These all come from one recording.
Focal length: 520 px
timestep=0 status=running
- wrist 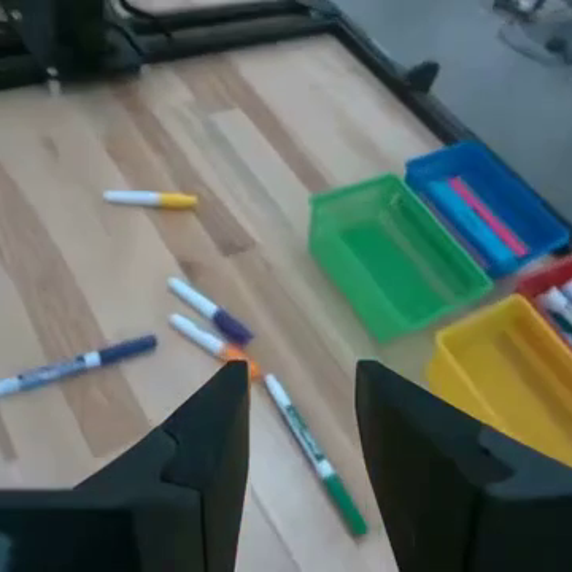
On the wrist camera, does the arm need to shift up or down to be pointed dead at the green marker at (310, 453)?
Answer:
down
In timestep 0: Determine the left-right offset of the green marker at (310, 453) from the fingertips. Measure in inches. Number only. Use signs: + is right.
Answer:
+1.3
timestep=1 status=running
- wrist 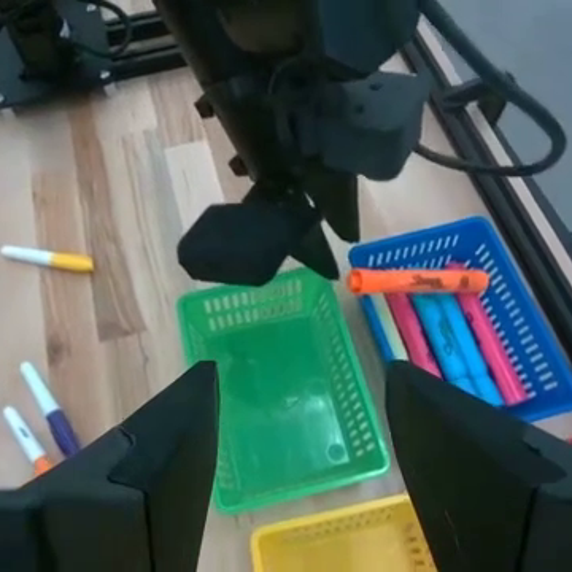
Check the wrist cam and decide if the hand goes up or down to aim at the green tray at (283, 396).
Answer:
down
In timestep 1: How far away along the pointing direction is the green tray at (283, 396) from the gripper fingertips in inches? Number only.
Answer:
9.8
